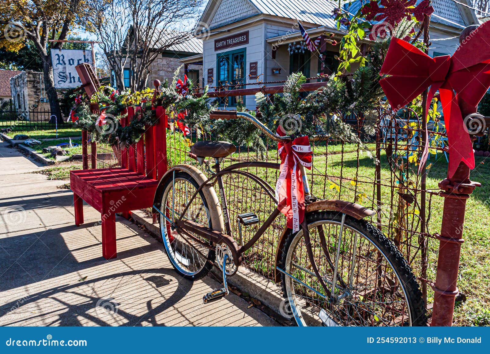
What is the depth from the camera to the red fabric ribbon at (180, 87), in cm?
350.6
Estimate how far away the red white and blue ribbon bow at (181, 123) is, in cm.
371.1
